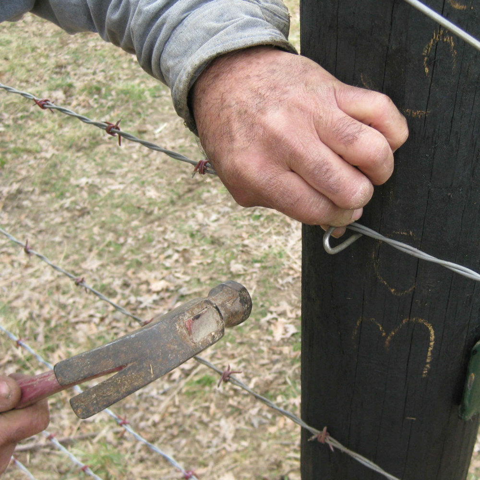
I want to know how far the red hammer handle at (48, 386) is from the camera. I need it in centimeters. About 53.2 cm
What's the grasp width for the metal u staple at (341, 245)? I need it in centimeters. About 1.5 cm
